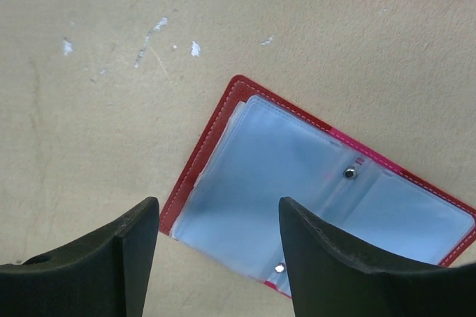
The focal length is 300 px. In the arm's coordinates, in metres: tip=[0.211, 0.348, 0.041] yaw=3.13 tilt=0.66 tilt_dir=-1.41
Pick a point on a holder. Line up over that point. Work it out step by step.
Holder: pixel (284, 181)
Spot straight below the gripper: (225, 186)
Offset right in the picture ~ 0.033 m
Offset up in the picture ~ 0.004 m
Picture right, in the arm's axes = (cos(yaw), sin(yaw)) = (cos(3.13), sin(3.13)) = (-1.000, 0.012)
Picture up, in the arm's axes = (-sin(yaw), cos(yaw)) = (-0.012, -1.000)
Move = offset right * picture right + offset up * picture up = 0.033 * (-1.000, 0.012) + 0.004 * (-0.012, -1.000) = (-0.033, -0.004) m
Target = tip + move = (0.211, 0.348) + (-0.033, -0.004) = (0.178, 0.344) m
Distance to move = sqrt((-0.033)**2 + (-0.004)**2) = 0.033 m
Lined up already (within 0.02 m)? 0.033 >= 0.02, so no
